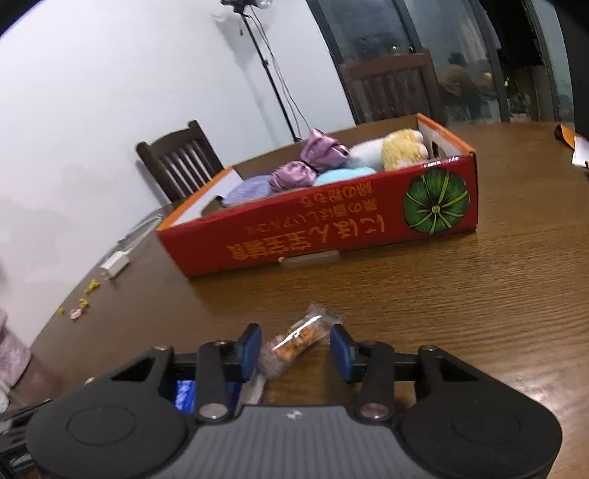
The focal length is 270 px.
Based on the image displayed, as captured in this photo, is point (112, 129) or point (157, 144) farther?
point (157, 144)

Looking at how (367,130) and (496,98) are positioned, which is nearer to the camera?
(367,130)

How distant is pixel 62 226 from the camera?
52.7cm

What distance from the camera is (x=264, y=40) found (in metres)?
1.316

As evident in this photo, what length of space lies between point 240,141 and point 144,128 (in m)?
0.718

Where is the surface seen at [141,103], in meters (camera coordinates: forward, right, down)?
(0.781, -0.585, -0.618)

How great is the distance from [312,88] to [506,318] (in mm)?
1862

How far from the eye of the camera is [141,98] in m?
0.781

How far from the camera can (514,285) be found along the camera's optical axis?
0.144 meters

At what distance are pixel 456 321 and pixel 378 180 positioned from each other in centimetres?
11.4

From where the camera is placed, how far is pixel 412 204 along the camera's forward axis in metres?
0.198

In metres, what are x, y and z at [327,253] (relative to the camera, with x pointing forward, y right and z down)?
(0.250, 0.029, -0.012)

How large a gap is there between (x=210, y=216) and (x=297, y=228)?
0.087 m

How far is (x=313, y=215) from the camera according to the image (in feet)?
0.735

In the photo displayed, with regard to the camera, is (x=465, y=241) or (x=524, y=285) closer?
(x=524, y=285)

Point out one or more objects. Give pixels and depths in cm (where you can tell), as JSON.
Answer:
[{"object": "plush", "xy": [398, 149], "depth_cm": 27.5}, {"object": "box", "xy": [313, 228], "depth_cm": 23.3}, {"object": "clear snack packet", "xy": [295, 341]}]

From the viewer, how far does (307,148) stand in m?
0.355

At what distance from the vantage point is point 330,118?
1.659 meters
